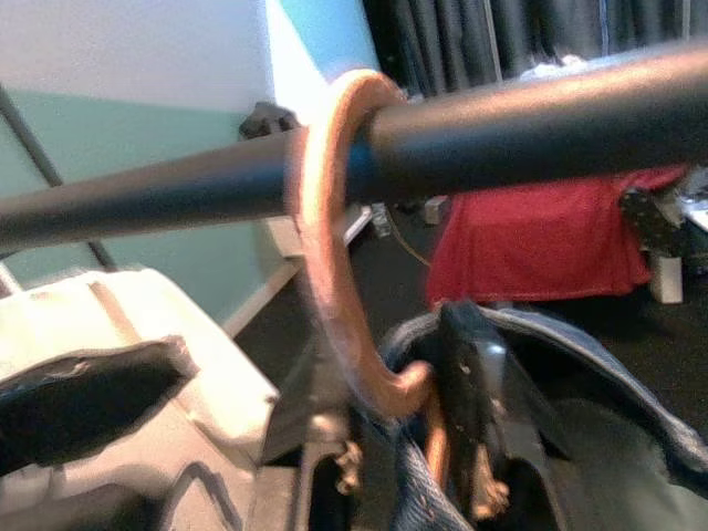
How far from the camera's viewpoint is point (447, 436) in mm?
84

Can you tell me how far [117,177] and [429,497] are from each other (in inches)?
5.52

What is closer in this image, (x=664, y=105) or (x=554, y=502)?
(x=554, y=502)

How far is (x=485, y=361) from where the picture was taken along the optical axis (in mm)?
76

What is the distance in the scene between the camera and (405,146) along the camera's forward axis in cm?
9.6

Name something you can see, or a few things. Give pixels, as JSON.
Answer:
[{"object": "hook", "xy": [321, 221]}]

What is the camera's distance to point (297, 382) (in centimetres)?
7.2

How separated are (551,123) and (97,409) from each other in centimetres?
14.3

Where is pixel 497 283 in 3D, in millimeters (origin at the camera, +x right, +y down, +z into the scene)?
(344, 58, 1071)

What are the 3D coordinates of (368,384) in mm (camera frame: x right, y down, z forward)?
(2, 20, 70)

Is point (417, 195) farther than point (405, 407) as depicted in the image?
Yes

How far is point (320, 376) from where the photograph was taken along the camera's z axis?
71mm

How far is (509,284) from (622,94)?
1.022m

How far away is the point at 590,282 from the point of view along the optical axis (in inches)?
39.28

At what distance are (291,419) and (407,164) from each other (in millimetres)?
58

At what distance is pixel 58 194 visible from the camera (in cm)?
17.6

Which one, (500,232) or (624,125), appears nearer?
(624,125)

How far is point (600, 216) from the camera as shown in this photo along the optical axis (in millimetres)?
966
